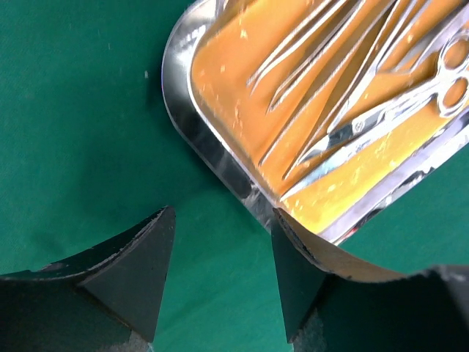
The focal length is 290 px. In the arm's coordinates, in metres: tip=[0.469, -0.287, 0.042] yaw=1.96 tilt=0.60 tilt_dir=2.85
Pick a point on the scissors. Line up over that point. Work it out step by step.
Scissors: pixel (378, 121)
Where the gripper would land: (211, 196)
Error right in the image ≈ 0.113 m
Error up in the image ≈ 0.035 m
Image right, in the arm's axes = (cos(yaw), sin(yaw)) = (cos(1.96), sin(1.96)) = (-0.379, 0.925)
Image up, in the arm's axes = (-sin(yaw), cos(yaw)) = (-0.925, -0.379)
Move = error right * image right + error up * image up = 0.113 * (-0.379, 0.925) + 0.035 * (-0.925, -0.379) = (-0.075, 0.091) m
Goal = tip + move = (0.469, -0.287) + (-0.075, 0.091) = (0.394, -0.196) m
Distance to move = sqrt((-0.075)^2 + 0.091^2) = 0.118 m
Lined up before moving (within 0.02 m)? 0.118 >= 0.02, so no
